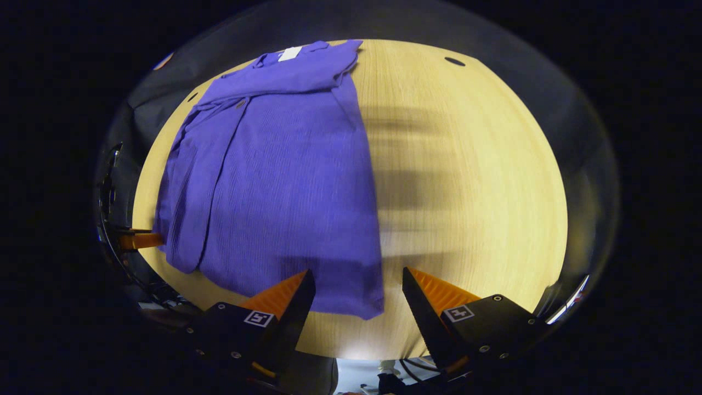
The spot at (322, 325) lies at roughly 14.1 cm from the camera.
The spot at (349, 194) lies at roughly 16.4 cm from the camera.
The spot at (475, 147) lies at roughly 17.1 cm from the camera.
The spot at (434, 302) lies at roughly 8.4 cm from the camera.
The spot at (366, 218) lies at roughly 15.9 cm from the camera.
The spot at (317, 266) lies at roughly 14.9 cm from the camera.
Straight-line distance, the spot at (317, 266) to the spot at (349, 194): 8.2 cm.
